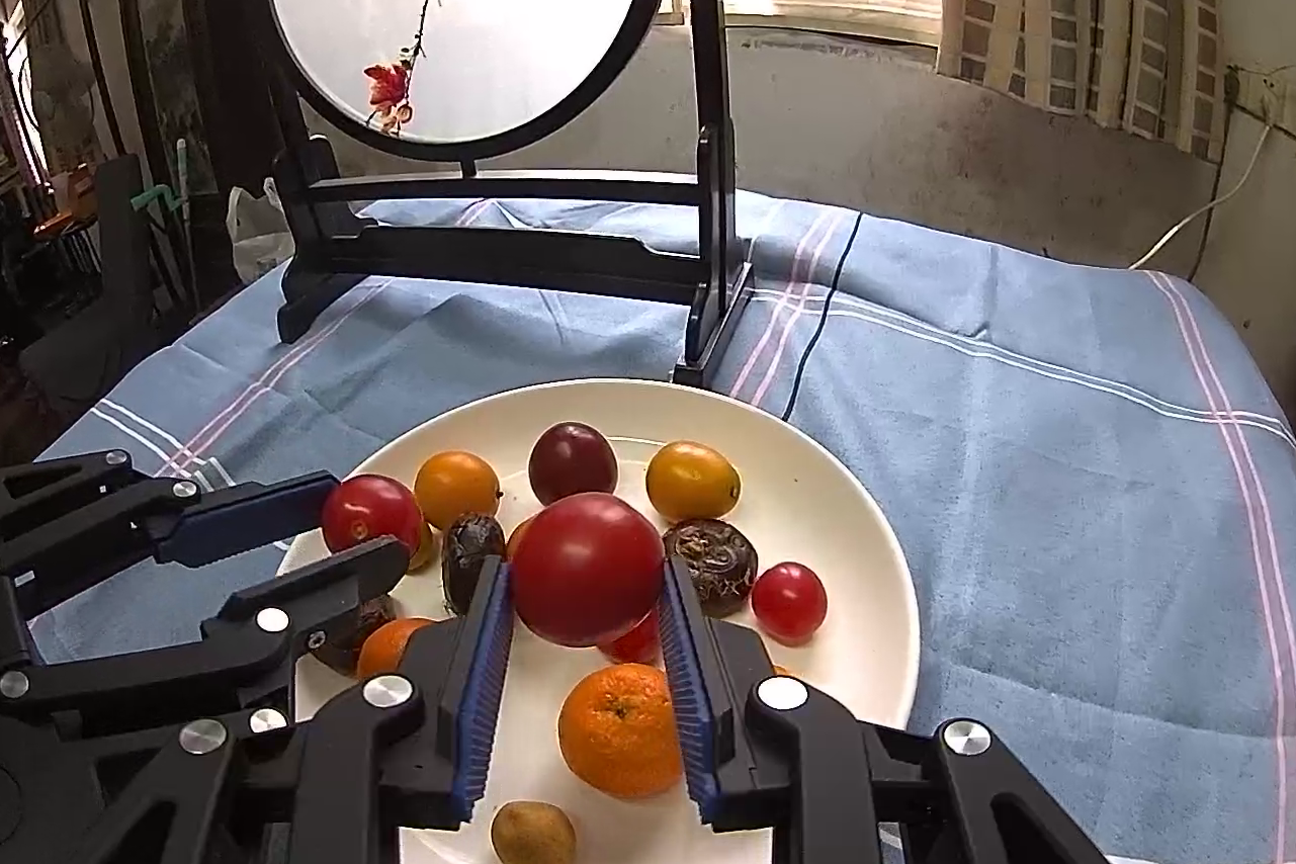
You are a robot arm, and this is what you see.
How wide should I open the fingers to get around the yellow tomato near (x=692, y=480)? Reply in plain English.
From the image, the width of the yellow tomato near (x=692, y=480) is estimated at 4.0 cm.
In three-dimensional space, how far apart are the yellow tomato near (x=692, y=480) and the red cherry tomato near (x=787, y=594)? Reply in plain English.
A straight line from the yellow tomato near (x=692, y=480) to the red cherry tomato near (x=787, y=594) would be 6.5 cm long.
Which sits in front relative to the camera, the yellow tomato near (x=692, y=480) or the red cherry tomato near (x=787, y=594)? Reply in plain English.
Weighing the yellow tomato near (x=692, y=480) against the red cherry tomato near (x=787, y=594) for camera distance, the nearer is the red cherry tomato.
